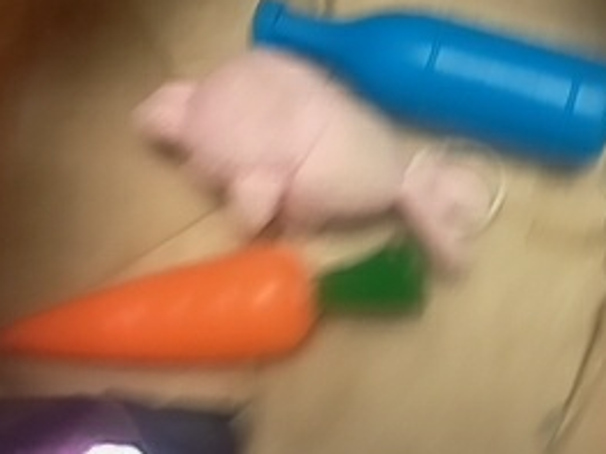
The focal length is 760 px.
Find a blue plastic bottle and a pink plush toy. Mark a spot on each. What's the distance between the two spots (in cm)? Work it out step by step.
Blue plastic bottle: pixel (441, 74), depth ~ 22.1 cm
Pink plush toy: pixel (299, 154), depth ~ 20.5 cm
Offset in the image plane ~ 4.6 cm
Depth offset = 22.1 - 20.5 = 1.6 cm
Distance = sqrt(offset in the image plane**2 + depth offset**2) = sqrt(4.6**2 + 1.6**2) = 4.9 cm
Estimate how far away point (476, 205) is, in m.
0.237
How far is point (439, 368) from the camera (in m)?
0.238
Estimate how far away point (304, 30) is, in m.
0.229
